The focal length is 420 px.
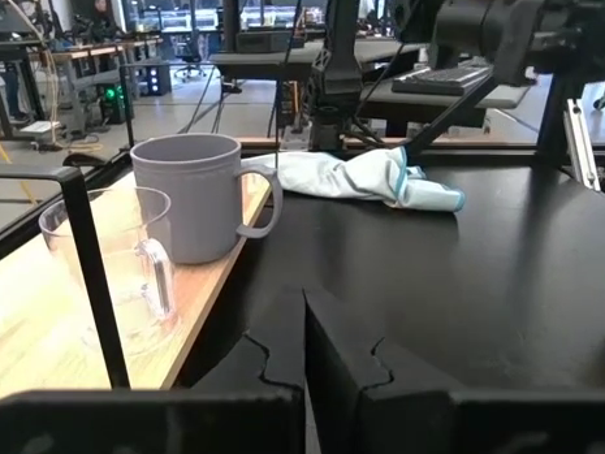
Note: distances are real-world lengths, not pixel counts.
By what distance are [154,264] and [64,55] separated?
14.102 ft

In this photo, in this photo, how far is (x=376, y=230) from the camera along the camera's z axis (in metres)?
0.501

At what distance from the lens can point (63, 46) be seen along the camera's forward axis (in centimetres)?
362.5

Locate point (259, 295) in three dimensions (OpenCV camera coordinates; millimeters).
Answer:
(-40, 63, 379)

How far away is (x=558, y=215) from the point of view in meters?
0.546

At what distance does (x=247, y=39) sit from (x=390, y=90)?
1.480 ft

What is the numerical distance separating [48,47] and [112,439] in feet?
14.471

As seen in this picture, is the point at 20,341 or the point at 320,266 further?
the point at 320,266

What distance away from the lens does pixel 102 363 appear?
24.1 cm

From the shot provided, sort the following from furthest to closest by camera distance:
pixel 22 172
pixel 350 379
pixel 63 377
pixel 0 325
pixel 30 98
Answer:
pixel 30 98, pixel 0 325, pixel 63 377, pixel 22 172, pixel 350 379

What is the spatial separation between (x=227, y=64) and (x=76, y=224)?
1.139 m

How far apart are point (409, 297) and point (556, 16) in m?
0.236

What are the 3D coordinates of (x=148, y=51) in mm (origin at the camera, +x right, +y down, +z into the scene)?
(-1566, -1788, 4159)

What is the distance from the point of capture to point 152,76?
4263 millimetres

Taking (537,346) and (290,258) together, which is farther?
(290,258)

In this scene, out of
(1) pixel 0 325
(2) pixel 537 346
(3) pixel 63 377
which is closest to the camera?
(3) pixel 63 377

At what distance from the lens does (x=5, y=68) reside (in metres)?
3.577

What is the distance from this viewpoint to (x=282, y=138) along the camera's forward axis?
31.87 inches

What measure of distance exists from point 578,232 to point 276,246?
1.118ft

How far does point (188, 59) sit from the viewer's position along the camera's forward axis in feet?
13.953

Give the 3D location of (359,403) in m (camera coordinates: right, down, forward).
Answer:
(0.008, 0.026, 0.061)

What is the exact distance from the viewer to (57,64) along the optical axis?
12.069 ft

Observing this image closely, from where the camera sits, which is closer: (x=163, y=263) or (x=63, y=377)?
(x=163, y=263)
